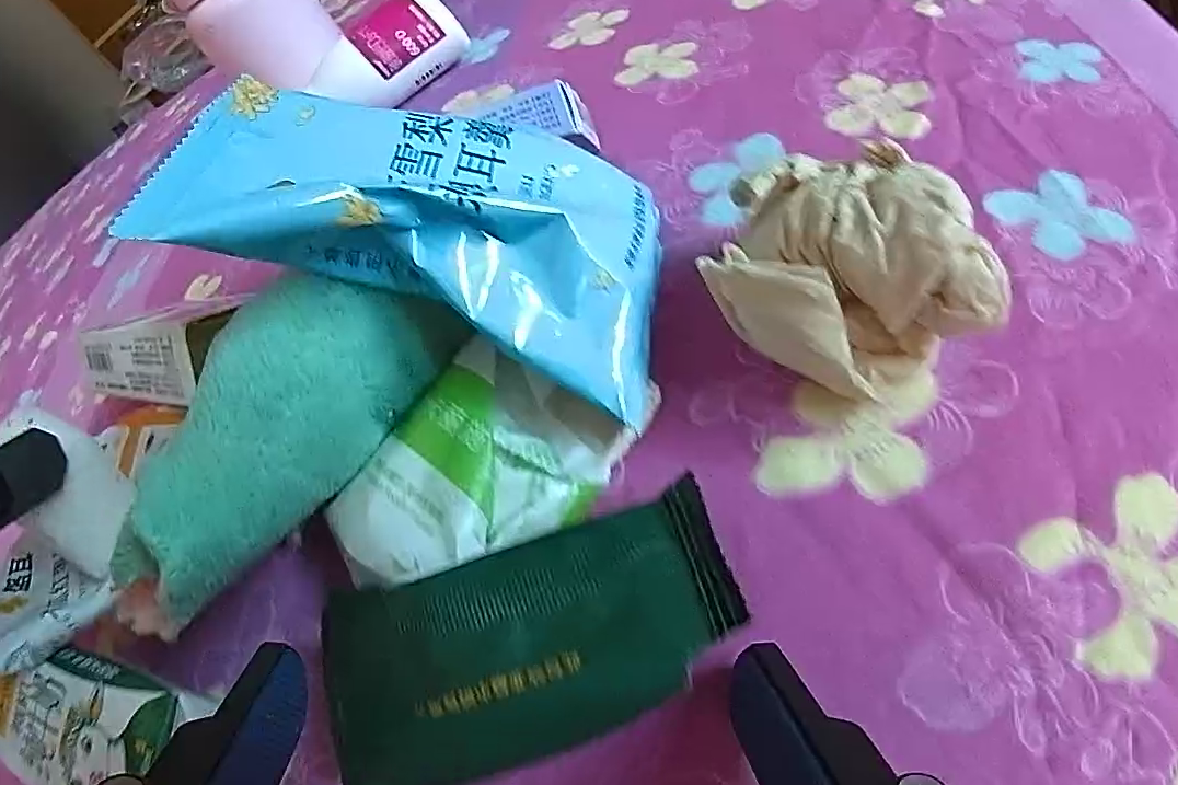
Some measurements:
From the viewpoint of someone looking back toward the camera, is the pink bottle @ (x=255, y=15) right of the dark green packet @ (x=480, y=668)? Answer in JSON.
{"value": "yes"}
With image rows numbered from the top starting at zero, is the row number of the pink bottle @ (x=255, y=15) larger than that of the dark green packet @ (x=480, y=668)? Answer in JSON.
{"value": "no"}
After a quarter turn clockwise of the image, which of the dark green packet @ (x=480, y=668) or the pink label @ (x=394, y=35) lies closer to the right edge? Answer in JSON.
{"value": "the pink label"}
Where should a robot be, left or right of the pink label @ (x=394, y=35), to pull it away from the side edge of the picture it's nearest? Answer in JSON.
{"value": "right"}
